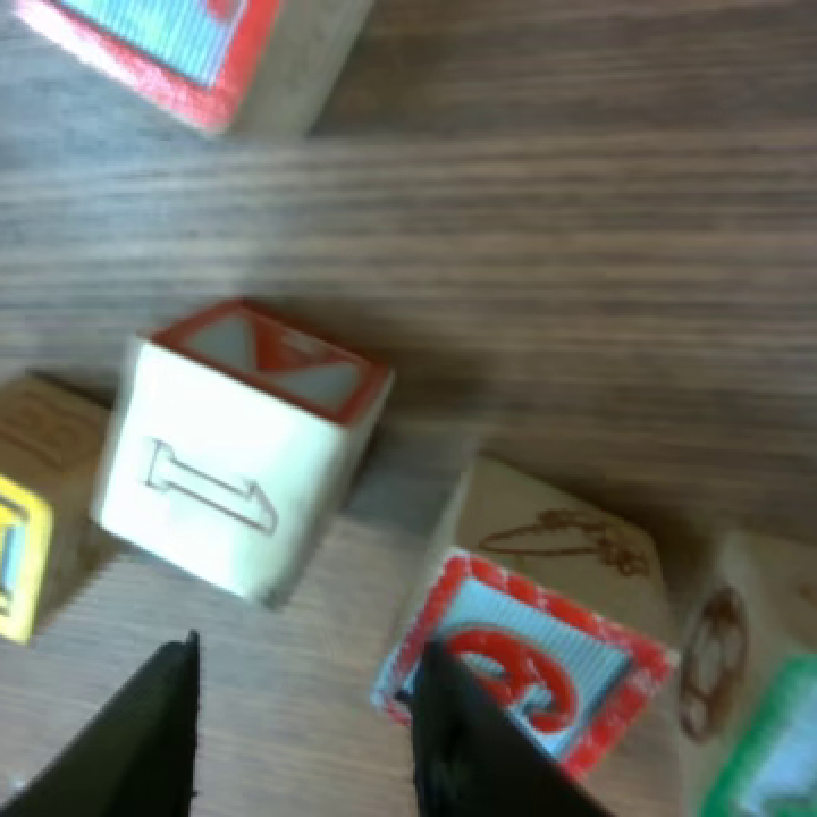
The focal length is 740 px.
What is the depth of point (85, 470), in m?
0.117
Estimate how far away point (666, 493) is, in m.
0.109
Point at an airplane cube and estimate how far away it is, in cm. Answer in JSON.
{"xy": [253, 400], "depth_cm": 9.0}
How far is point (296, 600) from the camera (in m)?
0.136
